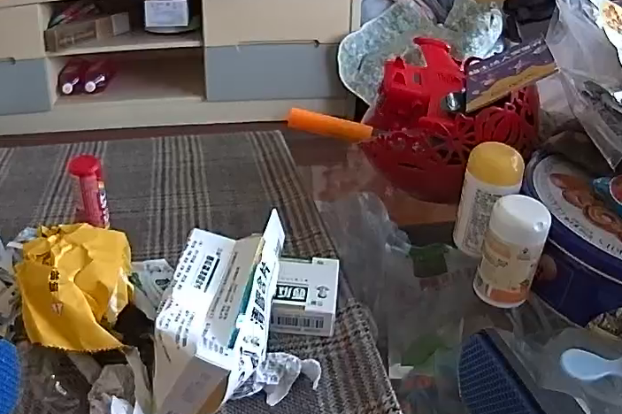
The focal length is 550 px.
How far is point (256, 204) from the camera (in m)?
0.557
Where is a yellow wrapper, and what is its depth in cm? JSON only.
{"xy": [75, 271], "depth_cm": 33.9}
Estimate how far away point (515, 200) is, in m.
0.396
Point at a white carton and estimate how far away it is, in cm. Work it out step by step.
Pixel: (213, 323)
Opposite edges: (161, 310), (268, 327)
Span in pixels = √((268 − 161)² + (327 − 310)²) = 108 px
Actual span ≈ 7.0 cm
Distance = focal length × actual span ÷ span in pixels = 550 × 7.0 ÷ 108 = 35.6 cm
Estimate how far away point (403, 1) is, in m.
1.701
